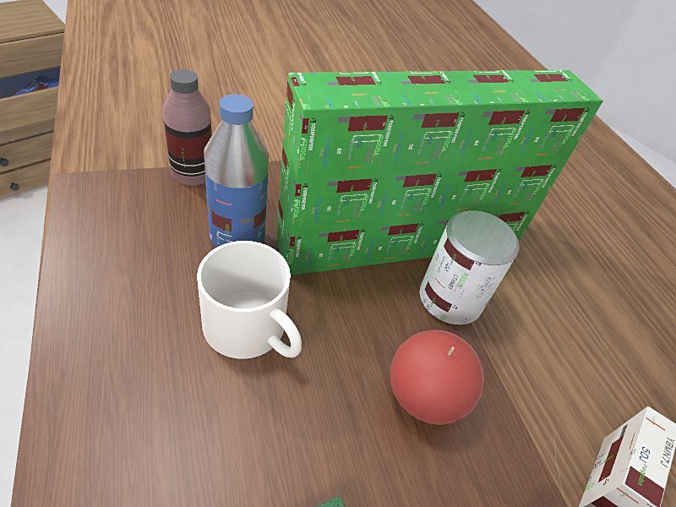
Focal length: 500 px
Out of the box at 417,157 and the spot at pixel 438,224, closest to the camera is the box at 417,157.
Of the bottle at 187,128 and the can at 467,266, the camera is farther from the bottle.
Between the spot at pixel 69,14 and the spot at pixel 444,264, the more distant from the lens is the spot at pixel 69,14.
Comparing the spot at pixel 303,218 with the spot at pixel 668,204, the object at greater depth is the spot at pixel 668,204.
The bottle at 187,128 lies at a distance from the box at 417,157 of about 27.4 centimetres.
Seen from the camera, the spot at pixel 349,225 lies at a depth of 52.5 centimetres.
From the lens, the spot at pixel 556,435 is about 47.7 centimetres away.
